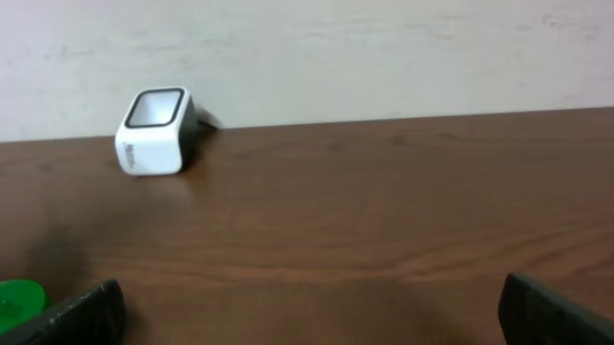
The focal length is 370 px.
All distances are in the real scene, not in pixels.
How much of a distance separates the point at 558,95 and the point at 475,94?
0.127m

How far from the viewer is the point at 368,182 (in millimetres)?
443

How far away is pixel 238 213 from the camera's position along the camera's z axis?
1.353 feet

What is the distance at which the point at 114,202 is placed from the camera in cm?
45.9

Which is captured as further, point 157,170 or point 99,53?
point 99,53

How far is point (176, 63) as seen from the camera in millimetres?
579

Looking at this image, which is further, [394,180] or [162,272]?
[394,180]

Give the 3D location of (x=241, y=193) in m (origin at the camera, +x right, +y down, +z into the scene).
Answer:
(-0.079, 0.025, 0.449)

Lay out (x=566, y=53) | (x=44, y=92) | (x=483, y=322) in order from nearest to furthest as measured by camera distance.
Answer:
(x=483, y=322)
(x=566, y=53)
(x=44, y=92)

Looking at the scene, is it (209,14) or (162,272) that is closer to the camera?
(162,272)

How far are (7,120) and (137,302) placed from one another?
0.540m

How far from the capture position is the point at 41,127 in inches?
25.51

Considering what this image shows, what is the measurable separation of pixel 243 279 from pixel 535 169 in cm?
35.7

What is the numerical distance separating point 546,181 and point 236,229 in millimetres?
344

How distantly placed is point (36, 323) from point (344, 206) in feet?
1.137

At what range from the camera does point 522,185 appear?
411 mm

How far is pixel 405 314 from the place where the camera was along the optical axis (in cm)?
27.9

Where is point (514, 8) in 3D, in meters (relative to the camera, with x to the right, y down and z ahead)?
(0.290, -0.229, 0.517)

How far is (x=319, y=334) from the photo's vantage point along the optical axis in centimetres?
27.1

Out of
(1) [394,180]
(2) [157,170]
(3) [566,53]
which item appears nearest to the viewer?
(1) [394,180]

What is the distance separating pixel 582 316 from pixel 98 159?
62.4 cm

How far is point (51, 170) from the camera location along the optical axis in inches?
21.74

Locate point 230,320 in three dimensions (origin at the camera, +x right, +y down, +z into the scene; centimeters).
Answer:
(-6.0, 11.6, 29.0)
